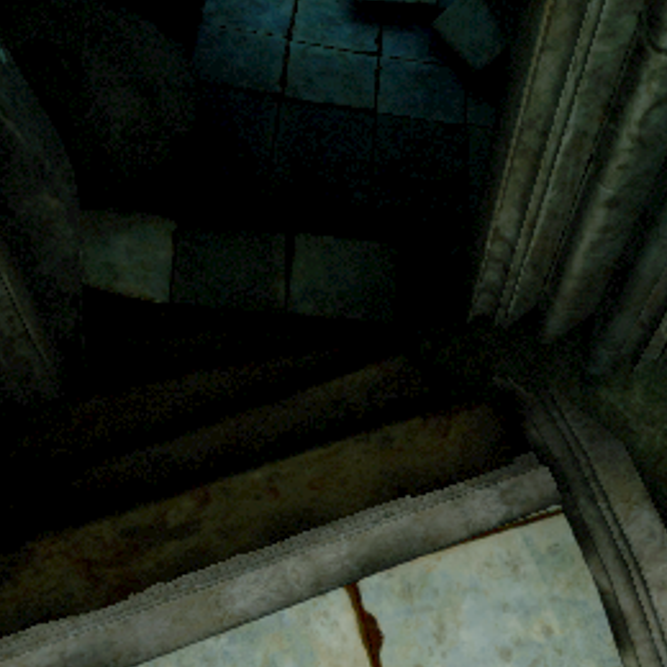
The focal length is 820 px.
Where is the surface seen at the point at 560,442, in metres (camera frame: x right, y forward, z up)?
(1.31, 4.52, -0.62)

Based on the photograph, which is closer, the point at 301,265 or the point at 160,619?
the point at 160,619

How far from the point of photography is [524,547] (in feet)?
13.9

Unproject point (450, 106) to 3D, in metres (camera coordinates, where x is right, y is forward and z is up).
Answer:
(1.14, 7.80, 2.02)

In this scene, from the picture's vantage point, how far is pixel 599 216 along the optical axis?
3788 mm

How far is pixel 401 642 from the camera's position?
3928 millimetres

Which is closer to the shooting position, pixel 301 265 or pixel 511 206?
pixel 511 206

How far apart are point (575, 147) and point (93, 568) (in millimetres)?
3087

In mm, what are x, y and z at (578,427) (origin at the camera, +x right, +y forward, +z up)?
(1401, 4470, -529)

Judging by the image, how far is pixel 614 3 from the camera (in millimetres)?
3177

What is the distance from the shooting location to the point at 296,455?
4685 millimetres

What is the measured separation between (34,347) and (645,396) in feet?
10.8

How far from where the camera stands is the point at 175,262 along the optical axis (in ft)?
21.0

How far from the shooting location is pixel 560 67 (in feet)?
11.6

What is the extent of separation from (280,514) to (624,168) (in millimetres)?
2475

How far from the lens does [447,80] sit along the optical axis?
8.02 m

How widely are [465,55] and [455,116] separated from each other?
69 cm

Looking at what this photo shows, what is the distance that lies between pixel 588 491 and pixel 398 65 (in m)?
5.07

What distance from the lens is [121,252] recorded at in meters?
6.31

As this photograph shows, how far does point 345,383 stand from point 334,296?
1.24 meters
